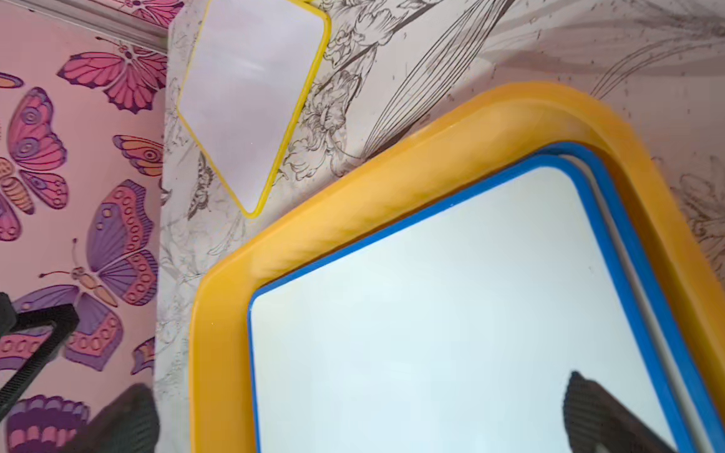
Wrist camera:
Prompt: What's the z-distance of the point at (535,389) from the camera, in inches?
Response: 9 inches

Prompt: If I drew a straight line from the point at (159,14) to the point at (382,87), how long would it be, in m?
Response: 0.58 metres

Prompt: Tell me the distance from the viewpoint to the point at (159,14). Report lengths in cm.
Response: 69 centimetres

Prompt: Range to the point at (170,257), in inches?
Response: 24 inches

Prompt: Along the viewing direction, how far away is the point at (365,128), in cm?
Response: 33 centimetres

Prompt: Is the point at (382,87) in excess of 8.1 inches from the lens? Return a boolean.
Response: True

